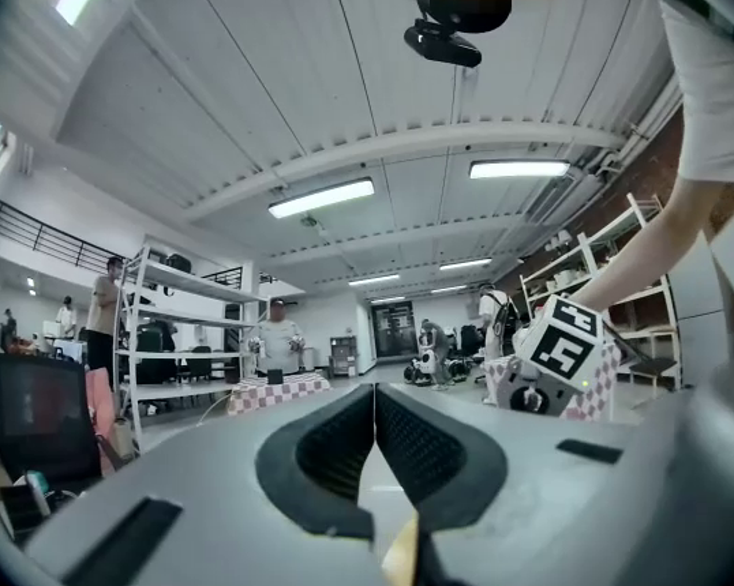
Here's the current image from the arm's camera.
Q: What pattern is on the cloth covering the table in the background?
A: The cloth has a checkered pattern.
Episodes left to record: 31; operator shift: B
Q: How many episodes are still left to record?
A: 31 episodes
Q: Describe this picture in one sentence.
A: A wide-angle view from a gripper shows its dark jaws in front of a large indoor workspace with shelves, cloth-covered tables, several people and bright ceiling lights.
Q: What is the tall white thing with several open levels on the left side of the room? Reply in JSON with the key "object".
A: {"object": "shelving unit"}
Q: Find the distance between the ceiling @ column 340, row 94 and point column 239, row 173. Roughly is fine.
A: 1.4 m
